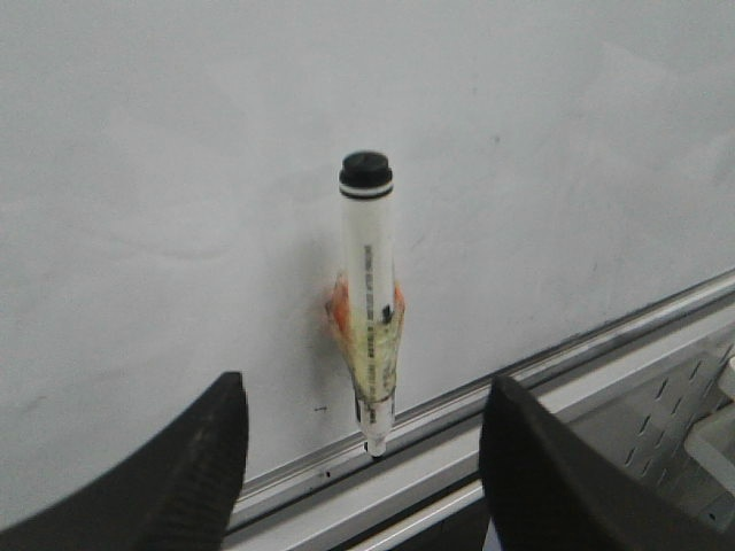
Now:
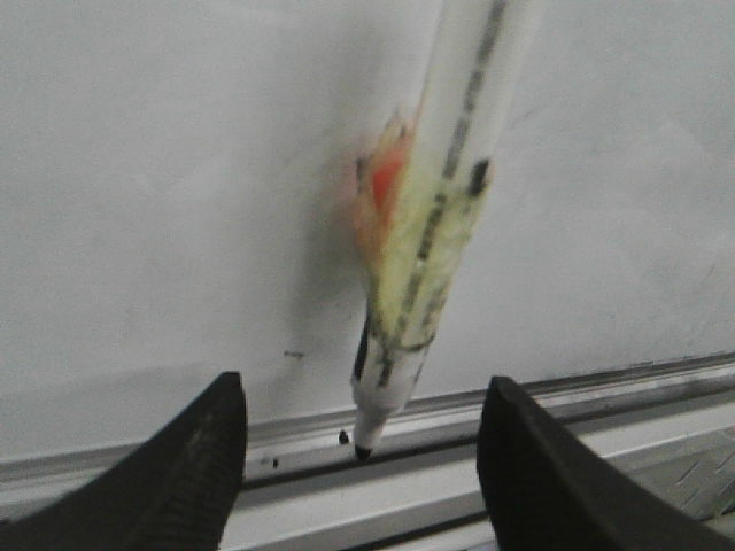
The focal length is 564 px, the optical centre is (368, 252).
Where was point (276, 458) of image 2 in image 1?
[328, 471]
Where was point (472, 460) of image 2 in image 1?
[468, 434]
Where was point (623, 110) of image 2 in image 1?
[480, 216]
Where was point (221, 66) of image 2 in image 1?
[241, 289]
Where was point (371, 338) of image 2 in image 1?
[358, 399]
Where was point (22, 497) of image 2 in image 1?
hidden
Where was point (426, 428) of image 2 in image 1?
[422, 425]
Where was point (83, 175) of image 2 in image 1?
[185, 361]
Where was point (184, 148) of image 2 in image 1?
[231, 331]
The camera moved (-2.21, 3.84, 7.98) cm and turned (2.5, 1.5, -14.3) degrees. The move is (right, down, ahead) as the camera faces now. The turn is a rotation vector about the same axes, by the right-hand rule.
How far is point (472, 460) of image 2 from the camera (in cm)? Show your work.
Same point in image 1: (468, 434)
Lens distortion: small
Without the rotation = (468, 434) rotated by (-2.5, -1.5, 14.3) degrees = (403, 478)
Shift in x = 403 - 472 = -69 px
Pixels from centre = 403 - 368 = 35 px
Depth = (focal length * move right - pixels from centre * move ahead) / shift = (564 * (-2.21) - 35 * 7.98) / (-69) = (-1246.44 - 279.3) / (-69) = -1525.74 / (-69) = 22.1 cm
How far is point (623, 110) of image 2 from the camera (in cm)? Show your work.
Same point in image 1: (480, 216)
Lens distortion: small
Without the rotation = (480, 216) rotated by (-2.5, -1.5, 14.3) degrees = (467, 267)
Shift in y = 267 - 110 = 157 px
Pixels from centre = 267 - 252 = 15 px
Depth = (focal length * move down - pixels from centre * move ahead) / shift = (564 * 3.84 - 15 * 7.98) / 157 = (2165.76 - 119.7) / 157 = 2046.06 / 157 = 13.0 cm
